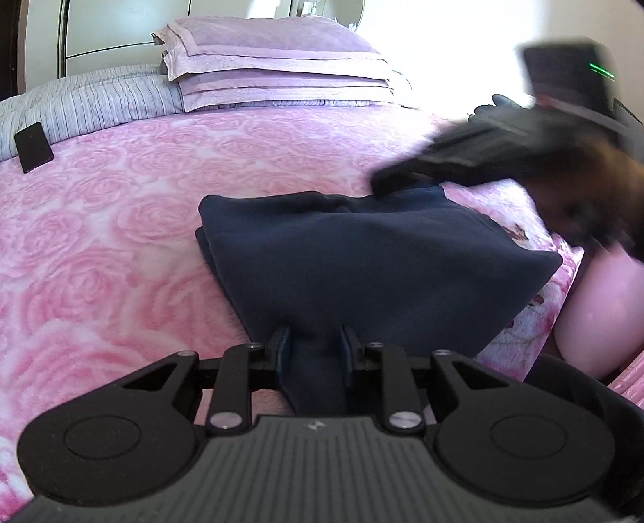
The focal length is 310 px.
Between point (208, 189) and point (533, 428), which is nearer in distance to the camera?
point (533, 428)

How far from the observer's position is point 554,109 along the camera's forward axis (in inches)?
5.83

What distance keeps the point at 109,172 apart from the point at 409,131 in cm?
77.1

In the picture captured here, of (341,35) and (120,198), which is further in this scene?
(341,35)

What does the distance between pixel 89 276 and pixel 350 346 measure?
0.738ft

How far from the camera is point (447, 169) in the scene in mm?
158

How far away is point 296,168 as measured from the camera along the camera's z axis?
0.453 m

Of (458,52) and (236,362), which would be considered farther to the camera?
(458,52)

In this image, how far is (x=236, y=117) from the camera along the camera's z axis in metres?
0.658

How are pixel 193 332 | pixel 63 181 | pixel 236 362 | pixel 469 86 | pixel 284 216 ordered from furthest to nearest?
pixel 469 86
pixel 63 181
pixel 284 216
pixel 193 332
pixel 236 362

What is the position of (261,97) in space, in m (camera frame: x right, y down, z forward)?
(-0.168, -0.456, 0.745)

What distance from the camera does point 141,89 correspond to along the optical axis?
0.565 m

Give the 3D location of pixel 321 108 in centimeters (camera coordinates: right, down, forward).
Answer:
(-0.1, -46.9, 85.2)

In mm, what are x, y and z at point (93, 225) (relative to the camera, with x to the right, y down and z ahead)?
(-248, -39, 259)

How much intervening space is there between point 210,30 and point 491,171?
0.829 m

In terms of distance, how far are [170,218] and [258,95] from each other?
61.0 cm

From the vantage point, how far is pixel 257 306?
0.169 meters

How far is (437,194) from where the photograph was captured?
37.9 cm

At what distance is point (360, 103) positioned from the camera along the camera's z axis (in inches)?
38.36

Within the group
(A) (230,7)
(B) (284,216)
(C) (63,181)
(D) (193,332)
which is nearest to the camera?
(D) (193,332)

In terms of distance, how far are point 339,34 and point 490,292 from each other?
3.304 feet

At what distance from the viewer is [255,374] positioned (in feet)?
0.305

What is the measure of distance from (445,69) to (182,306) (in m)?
1.607
